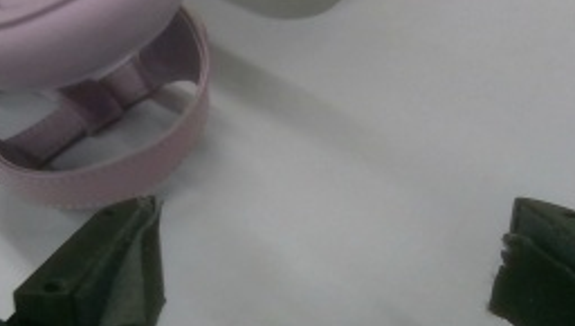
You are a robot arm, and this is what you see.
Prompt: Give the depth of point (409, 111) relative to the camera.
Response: 0.181 m

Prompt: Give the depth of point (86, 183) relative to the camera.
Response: 0.131 m

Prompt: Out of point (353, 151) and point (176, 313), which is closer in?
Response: Point (176, 313)

